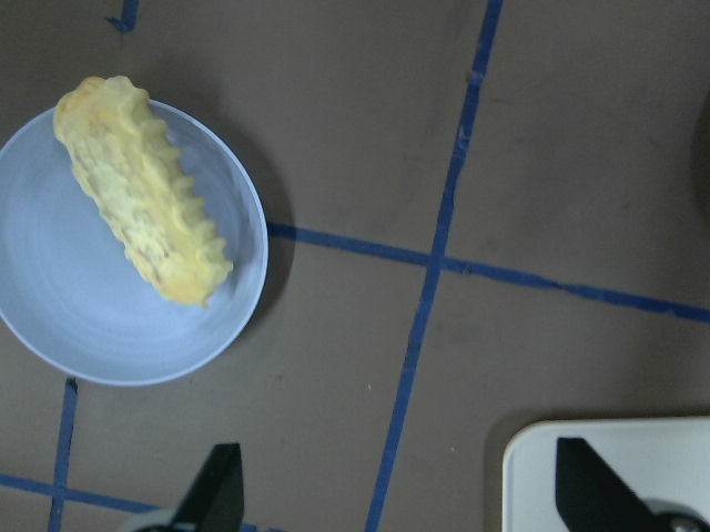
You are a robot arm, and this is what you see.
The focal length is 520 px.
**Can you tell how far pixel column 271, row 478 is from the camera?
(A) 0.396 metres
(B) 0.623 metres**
(A)

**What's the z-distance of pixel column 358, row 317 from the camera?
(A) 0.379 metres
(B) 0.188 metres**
(A)

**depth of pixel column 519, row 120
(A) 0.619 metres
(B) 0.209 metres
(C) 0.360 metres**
(C)

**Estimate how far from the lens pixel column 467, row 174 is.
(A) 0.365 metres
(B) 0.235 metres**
(A)

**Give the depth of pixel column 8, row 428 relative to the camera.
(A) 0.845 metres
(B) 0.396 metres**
(B)

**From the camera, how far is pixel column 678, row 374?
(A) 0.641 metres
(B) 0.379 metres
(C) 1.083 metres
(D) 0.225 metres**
(B)

